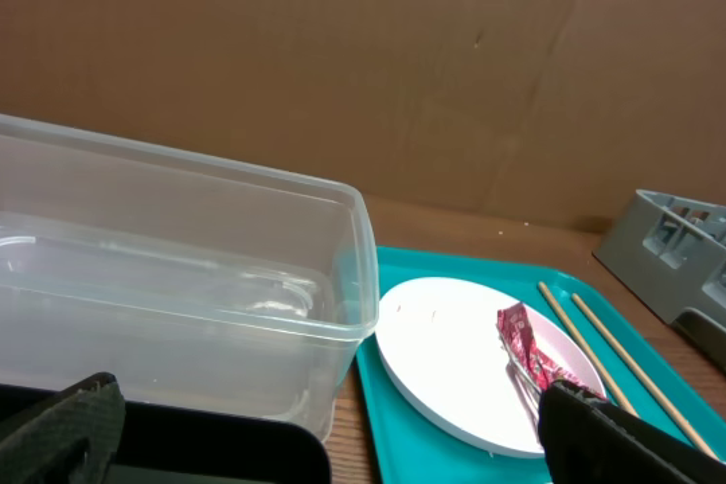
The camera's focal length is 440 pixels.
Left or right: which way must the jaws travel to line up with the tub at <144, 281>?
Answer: left
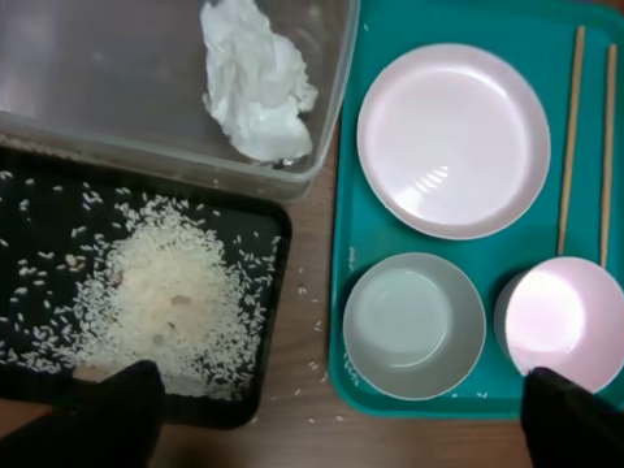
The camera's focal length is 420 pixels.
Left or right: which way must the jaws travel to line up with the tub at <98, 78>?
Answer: left
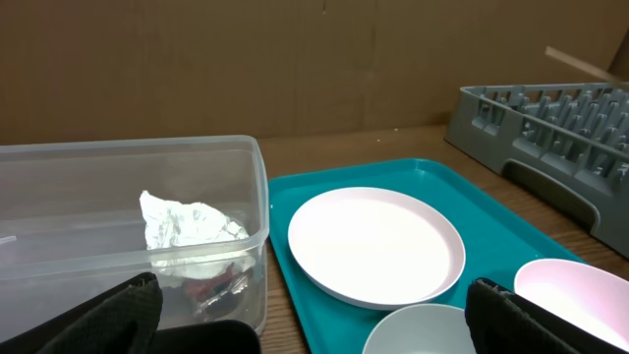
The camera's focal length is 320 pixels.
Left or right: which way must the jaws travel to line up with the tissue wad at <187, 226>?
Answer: left
